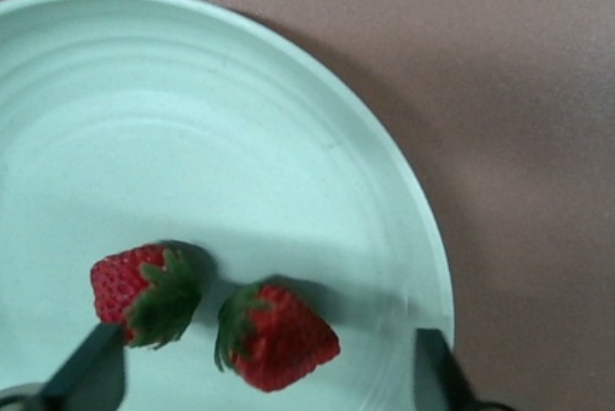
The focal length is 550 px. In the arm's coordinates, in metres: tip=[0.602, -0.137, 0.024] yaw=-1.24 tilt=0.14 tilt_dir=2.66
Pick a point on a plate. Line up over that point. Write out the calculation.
Plate: at (77, 124)
Where the gripper would land: (269, 363)
Offset right in the picture ≈ -0.066 m
Offset up in the picture ≈ 0.070 m
Picture right, in the arm's axes = (cos(yaw), sin(yaw)) = (cos(-1.24), sin(-1.24)) = (0.325, -0.946)
Picture up, in the arm's axes = (-sin(yaw), cos(yaw)) = (0.946, 0.325)
Move = offset right × picture right + offset up × picture up = -0.066 × (0.325, -0.946) + 0.070 × (0.946, 0.325) = (0.045, 0.085) m
Target = tip + move = (0.602, -0.137) + (0.045, 0.085) = (0.647, -0.052) m
Length of the move = √(0.045² + 0.085²) = 0.096 m
Lined up before the move (within 0.02 m)? 0.096 ≥ 0.02, so no
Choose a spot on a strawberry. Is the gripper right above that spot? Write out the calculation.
Strawberry: at (273, 342)
Where the gripper would land: (269, 363)
Offset right in the picture ≈ 0.001 m
Offset up in the picture ≈ 0.006 m
Picture right, in the arm's axes = (cos(yaw), sin(yaw)) = (cos(-1.24), sin(-1.24)) = (0.325, -0.946)
Picture up, in the arm's axes = (-sin(yaw), cos(yaw)) = (0.946, 0.325)
Move = offset right × picture right + offset up × picture up = 0.001 × (0.325, -0.946) + 0.006 × (0.946, 0.325) = (0.006, 0.001) m
Target = tip + move = (0.602, -0.137) + (0.006, 0.001) = (0.608, -0.136) m
Length of the move = √(0.006² + 0.001²) = 0.006 m
Lined up (within 0.02 m)? 0.006 < 0.02, so yes
